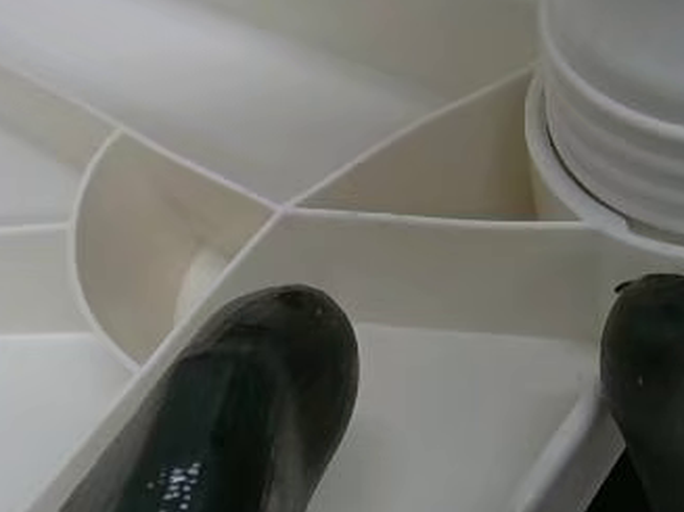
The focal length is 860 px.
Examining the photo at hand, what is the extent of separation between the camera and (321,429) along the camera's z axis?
9.6 cm

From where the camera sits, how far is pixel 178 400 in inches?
2.65

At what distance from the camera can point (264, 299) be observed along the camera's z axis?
96 millimetres

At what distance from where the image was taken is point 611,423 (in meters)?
0.097

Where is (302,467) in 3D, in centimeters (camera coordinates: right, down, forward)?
(-0.4, 2.3, 9.4)

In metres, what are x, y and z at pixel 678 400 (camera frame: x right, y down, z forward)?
(0.031, 0.013, 0.076)

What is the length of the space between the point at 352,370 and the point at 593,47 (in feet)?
0.160

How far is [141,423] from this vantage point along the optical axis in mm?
68

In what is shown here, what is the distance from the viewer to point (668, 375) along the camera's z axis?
0.258 ft

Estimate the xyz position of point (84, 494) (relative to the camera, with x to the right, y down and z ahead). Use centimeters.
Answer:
(-2.0, 1.8, 6.6)

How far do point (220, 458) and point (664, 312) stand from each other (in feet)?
0.156

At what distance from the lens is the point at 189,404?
0.219 feet

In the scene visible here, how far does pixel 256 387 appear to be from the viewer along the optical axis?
0.240ft

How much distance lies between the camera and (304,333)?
0.088 meters
